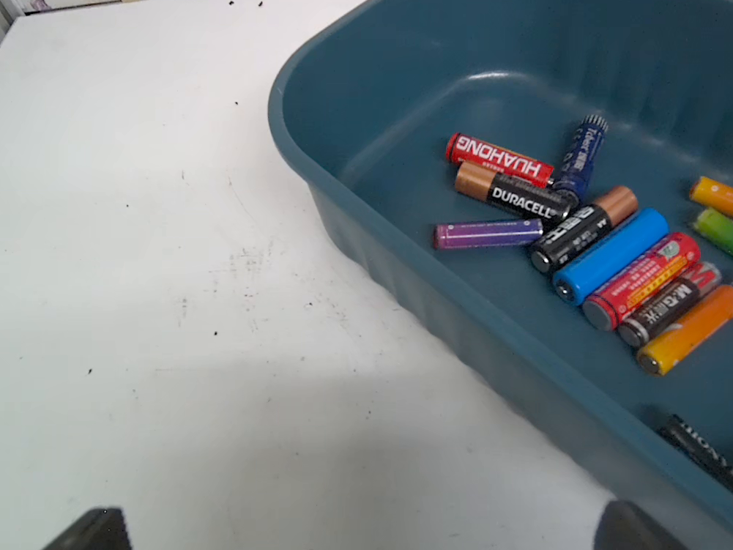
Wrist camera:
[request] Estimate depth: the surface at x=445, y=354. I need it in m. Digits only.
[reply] 0.191
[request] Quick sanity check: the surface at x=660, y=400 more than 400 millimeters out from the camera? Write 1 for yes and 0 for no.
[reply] 0
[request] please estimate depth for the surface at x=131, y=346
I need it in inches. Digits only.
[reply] 8.2
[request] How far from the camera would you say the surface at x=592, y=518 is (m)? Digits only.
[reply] 0.157
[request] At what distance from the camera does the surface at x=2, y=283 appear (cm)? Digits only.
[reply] 23.5
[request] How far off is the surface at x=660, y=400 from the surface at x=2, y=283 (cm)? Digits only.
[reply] 28.5
